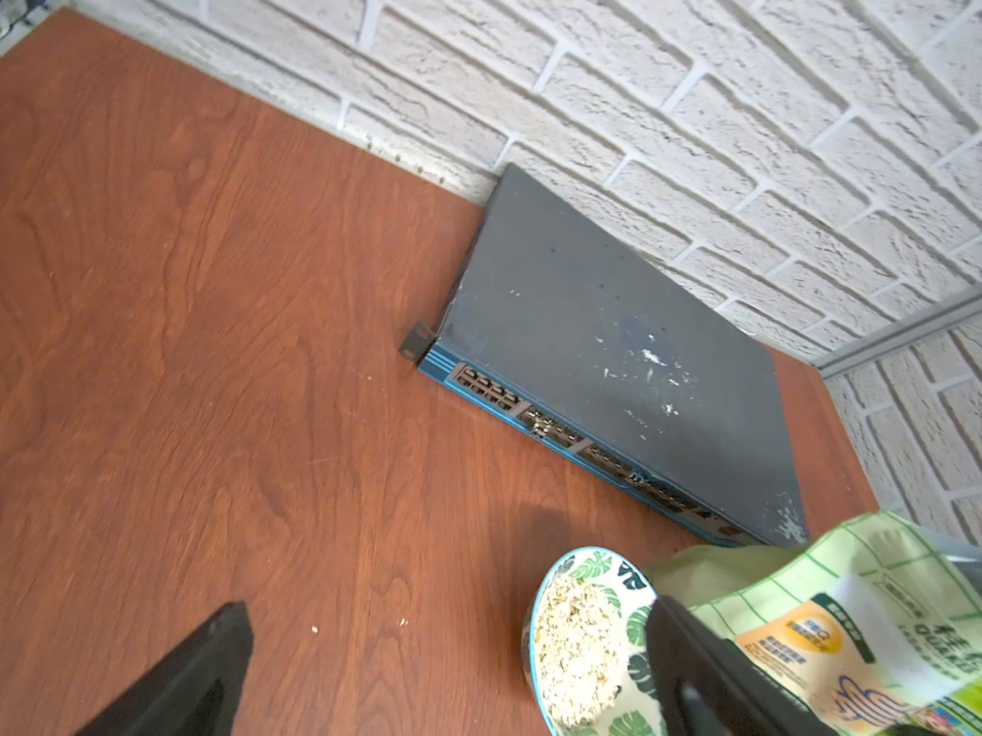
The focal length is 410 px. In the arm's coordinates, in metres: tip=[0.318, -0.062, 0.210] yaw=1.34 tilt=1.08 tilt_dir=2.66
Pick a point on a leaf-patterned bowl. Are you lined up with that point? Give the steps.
Leaf-patterned bowl: at (598, 565)
Spot straight below the gripper: (315, 639)
Gap right in the picture ≈ 0.185 m
Gap up in the picture ≈ 0.043 m
Picture right, in the arm's axes = (cos(yaw), sin(yaw)) = (cos(1.34), sin(1.34)) = (0.229, 0.973)
Picture up, in the arm's axes = (-sin(yaw), cos(yaw)) = (-0.973, 0.229)
Move = gap right · picture right + gap up · picture up = 0.185 · (0.229, 0.973) + 0.043 · (-0.973, 0.229) = (0.001, 0.190) m
Goal = tip + move = (0.318, -0.062) + (0.001, 0.190) = (0.319, 0.128) m
Length of the move = √(0.001² + 0.190²) = 0.190 m
Lined up (within 0.02 m)? 0.190 ≥ 0.02, so no
